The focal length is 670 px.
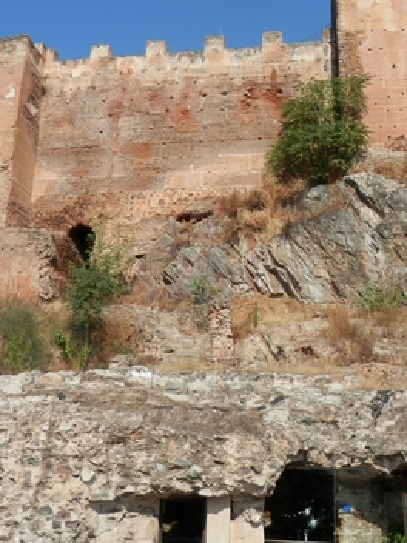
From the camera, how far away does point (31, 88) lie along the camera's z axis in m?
22.1

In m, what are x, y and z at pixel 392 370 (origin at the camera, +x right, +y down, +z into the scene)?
(3.08, 1.62, 10.89)

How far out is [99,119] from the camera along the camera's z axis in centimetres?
2232

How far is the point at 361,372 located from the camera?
10851mm

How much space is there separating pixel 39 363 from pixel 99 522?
218 inches

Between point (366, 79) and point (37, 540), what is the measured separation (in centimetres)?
1529

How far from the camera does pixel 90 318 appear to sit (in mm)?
14952

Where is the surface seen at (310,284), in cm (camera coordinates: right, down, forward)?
(261, 31, 1621)

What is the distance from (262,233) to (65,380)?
8574mm

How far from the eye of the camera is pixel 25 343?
1404cm

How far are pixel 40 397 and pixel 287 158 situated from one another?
11580mm

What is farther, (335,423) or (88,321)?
(88,321)

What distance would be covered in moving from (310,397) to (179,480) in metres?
2.24

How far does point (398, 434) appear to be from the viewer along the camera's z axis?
29.0ft

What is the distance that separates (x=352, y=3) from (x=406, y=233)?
858 centimetres

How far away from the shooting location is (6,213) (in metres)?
19.8

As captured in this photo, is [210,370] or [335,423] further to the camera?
[210,370]

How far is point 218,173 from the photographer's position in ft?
69.4

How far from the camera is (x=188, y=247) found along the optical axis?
729 inches

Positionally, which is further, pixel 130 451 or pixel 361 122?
pixel 361 122

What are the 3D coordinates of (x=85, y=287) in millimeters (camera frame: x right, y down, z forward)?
(-2631, 352, 15049)

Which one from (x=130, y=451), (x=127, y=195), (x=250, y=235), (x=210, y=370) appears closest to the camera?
(x=130, y=451)

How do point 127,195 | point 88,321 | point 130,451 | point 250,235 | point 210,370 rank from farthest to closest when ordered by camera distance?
1. point 127,195
2. point 250,235
3. point 88,321
4. point 210,370
5. point 130,451
